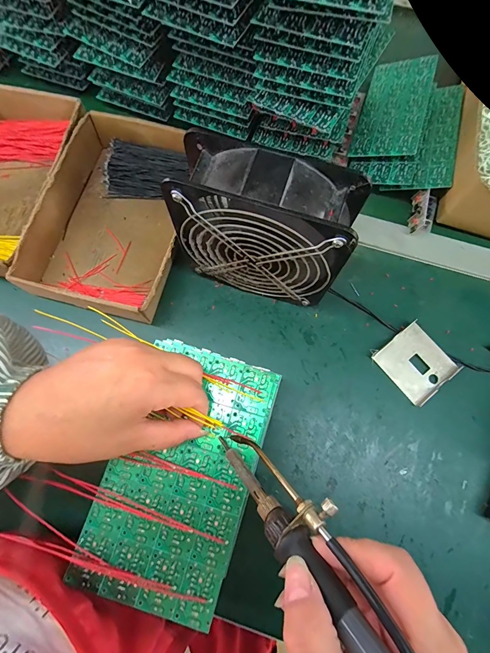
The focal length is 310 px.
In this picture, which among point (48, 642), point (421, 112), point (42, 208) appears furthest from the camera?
point (421, 112)

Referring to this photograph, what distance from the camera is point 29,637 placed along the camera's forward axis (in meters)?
0.182

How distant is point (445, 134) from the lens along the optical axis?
16.01 inches

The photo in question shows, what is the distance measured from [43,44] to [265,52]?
293 millimetres

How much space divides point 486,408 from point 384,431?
112 millimetres

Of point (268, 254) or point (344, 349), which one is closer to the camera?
point (268, 254)

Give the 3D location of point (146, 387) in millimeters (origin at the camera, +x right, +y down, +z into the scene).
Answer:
(-57, 35, 180)

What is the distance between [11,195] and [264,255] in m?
0.343

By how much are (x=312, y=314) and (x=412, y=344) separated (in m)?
0.112

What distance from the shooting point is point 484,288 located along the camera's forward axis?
0.370m

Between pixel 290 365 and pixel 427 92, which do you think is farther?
pixel 427 92

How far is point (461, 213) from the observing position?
361 millimetres

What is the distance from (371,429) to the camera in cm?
32.4

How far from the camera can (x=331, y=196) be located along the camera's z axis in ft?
0.796

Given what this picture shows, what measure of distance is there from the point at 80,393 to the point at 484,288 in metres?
0.429

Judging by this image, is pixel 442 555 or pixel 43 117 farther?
pixel 43 117

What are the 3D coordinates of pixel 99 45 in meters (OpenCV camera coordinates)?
(-0.172, -0.332, 0.370)

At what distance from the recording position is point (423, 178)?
0.386 m

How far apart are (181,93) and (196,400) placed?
39.0cm

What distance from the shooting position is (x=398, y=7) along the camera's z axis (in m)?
0.526

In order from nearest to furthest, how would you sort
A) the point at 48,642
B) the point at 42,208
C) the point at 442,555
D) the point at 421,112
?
the point at 48,642, the point at 442,555, the point at 42,208, the point at 421,112

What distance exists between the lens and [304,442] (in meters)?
0.318

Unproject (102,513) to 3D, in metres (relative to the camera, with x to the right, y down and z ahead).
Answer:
(-0.102, 0.133, 0.224)
